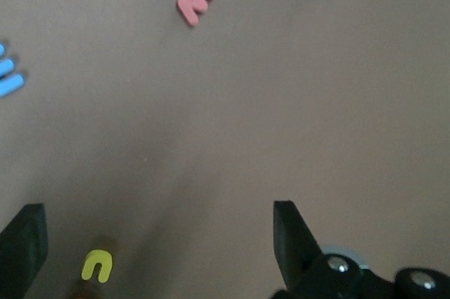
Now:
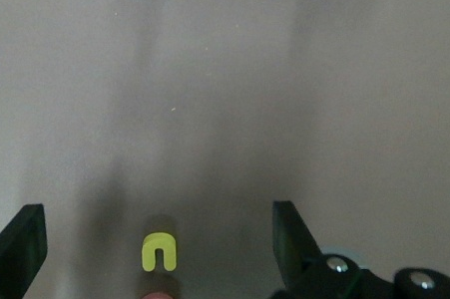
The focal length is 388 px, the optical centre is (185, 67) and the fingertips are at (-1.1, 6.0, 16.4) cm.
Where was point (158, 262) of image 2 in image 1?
[94, 274]
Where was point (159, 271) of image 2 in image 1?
[91, 282]
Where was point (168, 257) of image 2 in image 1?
[103, 271]
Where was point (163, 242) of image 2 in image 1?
[103, 258]
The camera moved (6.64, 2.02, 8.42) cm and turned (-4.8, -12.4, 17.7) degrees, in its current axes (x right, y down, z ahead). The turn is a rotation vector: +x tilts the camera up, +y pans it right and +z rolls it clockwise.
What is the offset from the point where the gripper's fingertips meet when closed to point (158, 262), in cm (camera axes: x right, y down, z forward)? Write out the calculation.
In image 1: (94, 274)
Lens distortion: small
Corrected for the turn = (94, 274) rotated by (4.8, 12.4, -17.7) degrees = (239, 237)
Parallax in x = 239 - 158 = 81 px
Pixels from centre = 239 - 185 = 54 px
Depth = (focal length · move right - pixels from centre · move ahead) / parallax = (388 · 6.64 - 54 · 8.42) / 81 = (2576.32 - 454.68) / 81 = 2121.64 / 81 = 26.2 cm
Right of the camera ≈ -1.9 cm
Down from the camera ≈ 13.4 cm
Offset = (right, down, depth) - fingertips = (-1.9, 13.4, 26.2) - (-1.1, 6.0, 16.4) = (-0.8, 7.4, 9.8) cm
Between the fingers? no
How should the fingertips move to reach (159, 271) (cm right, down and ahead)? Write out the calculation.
In image 1: (91, 282)
Lens distortion: small
Corrected for the turn = (91, 282) rotated by (4.8, 12.4, -17.7) degrees = (238, 244)
Parallax in x = 238 - 159 = 79 px
Pixels from centre = 238 - 185 = 53 px
Depth = (focal length · move right - pixels from centre · move ahead) / parallax = (388 · 6.64 - 53 · 8.42) / 79 = (2576.32 - 446.26) / 79 = 2130.06 / 79 = 27.0 cm
Right of the camera ≈ -1.9 cm
Down from the camera ≈ 14.4 cm
Offset = (right, down, depth) - fingertips = (-1.9, 14.4, 27.0) - (-1.1, 6.0, 16.4) = (-0.8, 8.4, 10.6) cm
Between the fingers? no
